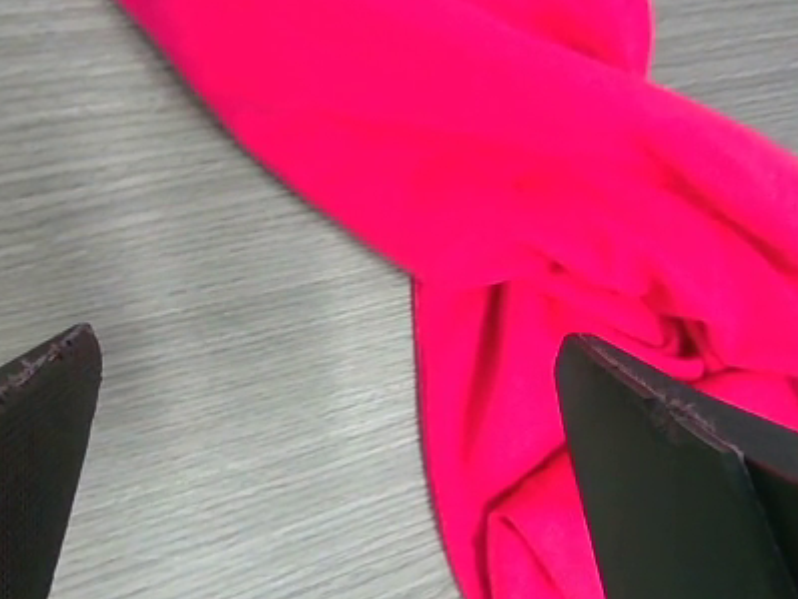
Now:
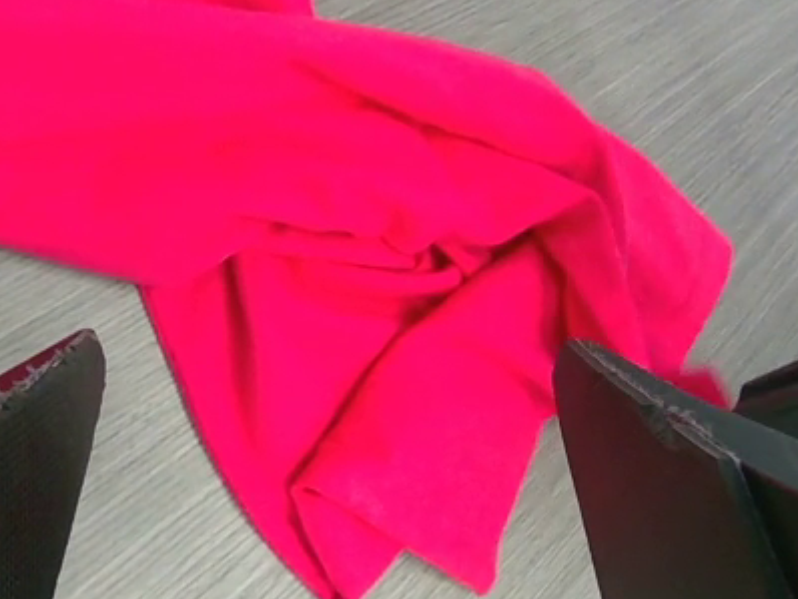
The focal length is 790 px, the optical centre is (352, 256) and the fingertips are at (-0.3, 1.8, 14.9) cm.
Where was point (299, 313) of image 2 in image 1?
[544, 353]
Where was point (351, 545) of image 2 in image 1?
[523, 587]
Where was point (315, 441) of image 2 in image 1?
[522, 476]
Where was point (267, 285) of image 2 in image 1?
[526, 317]
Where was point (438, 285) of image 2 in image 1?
[678, 370]
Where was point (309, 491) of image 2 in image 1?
[505, 522]
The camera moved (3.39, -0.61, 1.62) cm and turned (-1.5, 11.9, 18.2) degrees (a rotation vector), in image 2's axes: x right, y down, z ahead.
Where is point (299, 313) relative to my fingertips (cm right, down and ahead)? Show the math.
Match in image 1: (544, 353)
Lens distortion: small
Without the rotation = (544, 353) rotated by (1.5, -11.9, -18.2) degrees = (395, 292)
Shift in x = 395 − 299 = 96 px
Pixels from centre = 395 − 352 = 43 px
Depth = (focal length × move right − pixels from centre × move ahead) ÷ shift = (790 × 3.39 − 43 × 1.62) ÷ 96 = (2678.1 − 69.66) ÷ 96 = 2608.44 ÷ 96 = 27.2 cm
Right of the camera = (x − centre x) × depth ÷ focal length = (299 − 352) × 27.2 ÷ 790 = -1.8 cm
Down from the camera = (y − centre y) × depth ÷ focal length = (313 − 256) × 27.2 ÷ 790 = 2.0 cm
Offset = (right, down, depth) − fingertips = (-1.8, 2.0, 27.2) − (-0.3, 1.8, 14.9) = (-1.5, 0.2, 12.3) cm
Between the fingers? no
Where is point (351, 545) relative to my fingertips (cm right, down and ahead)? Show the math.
Match in image 1: (523, 587)
Lens distortion: small
Without the rotation = (523, 587) rotated by (1.5, -11.9, -18.2) degrees = (445, 511)
Shift in x = 445 − 351 = 94 px
Pixels from centre = 445 − 352 = 93 px
Depth = (focal length × move right − pixels from centre × move ahead) ÷ shift = (790 × 3.39 − 93 × 1.62) ÷ 94 = (2678.1 − 150.66) ÷ 94 = 2527.44 ÷ 94 = 26.9 cm
Right of the camera = (x − centre x) × depth ÷ focal length = (351 − 352) × 26.9 ÷ 790 = 0.0 cm
Down from the camera = (y − centre y) × depth ÷ focal length = (545 − 256) × 26.9 ÷ 790 = 9.8 cm
Offset = (right, down, depth) − fingertips = (0.0, 9.8, 26.9) − (-0.3, 1.8, 14.9) = (0.3, 8.0, 12.0) cm
Between the fingers? no
